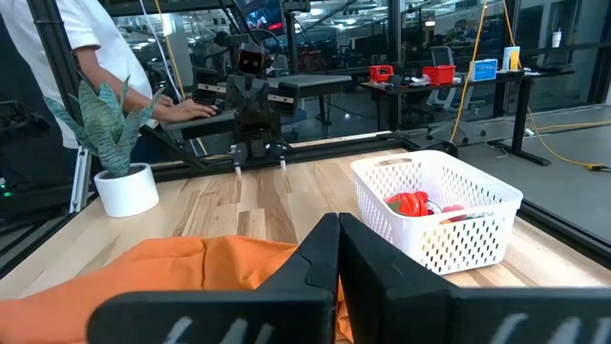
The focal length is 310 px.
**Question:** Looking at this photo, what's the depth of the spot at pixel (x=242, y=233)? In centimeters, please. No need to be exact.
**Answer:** 47 centimeters.

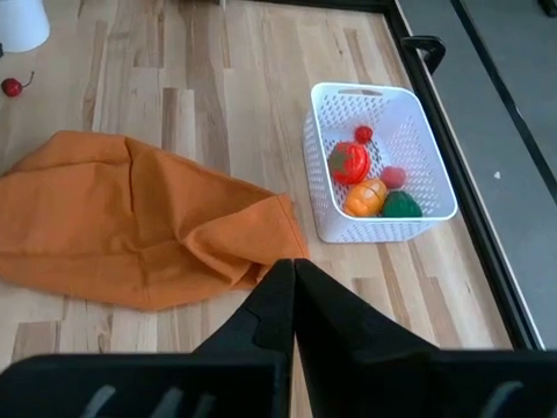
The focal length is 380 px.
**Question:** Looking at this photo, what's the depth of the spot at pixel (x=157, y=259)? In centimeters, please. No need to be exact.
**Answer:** 40 centimeters.

